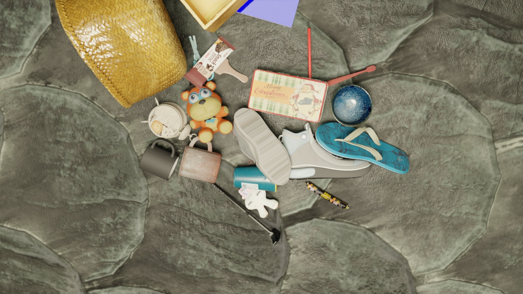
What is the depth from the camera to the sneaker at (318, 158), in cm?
105.7
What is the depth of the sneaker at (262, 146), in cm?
104.0
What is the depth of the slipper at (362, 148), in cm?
103.4
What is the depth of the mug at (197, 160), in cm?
105.3
